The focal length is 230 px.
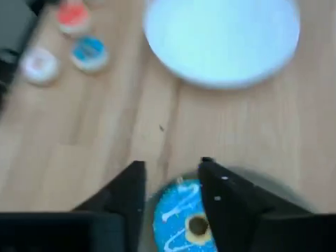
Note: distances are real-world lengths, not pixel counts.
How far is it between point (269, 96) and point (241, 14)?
122 mm

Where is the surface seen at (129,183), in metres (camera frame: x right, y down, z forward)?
(-0.013, 0.019, 0.074)

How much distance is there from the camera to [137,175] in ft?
0.270

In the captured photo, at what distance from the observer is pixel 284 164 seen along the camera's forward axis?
9.87 inches

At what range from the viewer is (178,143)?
260 mm

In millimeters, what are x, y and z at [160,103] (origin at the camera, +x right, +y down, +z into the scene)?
(-10, -28, 279)

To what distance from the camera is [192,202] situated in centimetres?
20.5

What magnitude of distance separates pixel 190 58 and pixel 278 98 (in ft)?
0.380

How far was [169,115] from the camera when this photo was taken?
0.895ft

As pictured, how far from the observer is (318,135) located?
0.262 m

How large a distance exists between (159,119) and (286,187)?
15.0cm

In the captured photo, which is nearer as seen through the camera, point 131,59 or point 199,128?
point 199,128

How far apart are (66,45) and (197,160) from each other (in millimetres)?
243

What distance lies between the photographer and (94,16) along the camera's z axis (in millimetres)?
332

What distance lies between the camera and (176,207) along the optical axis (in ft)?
0.665

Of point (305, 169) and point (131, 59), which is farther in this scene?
point (131, 59)

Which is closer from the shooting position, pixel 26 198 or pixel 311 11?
pixel 26 198
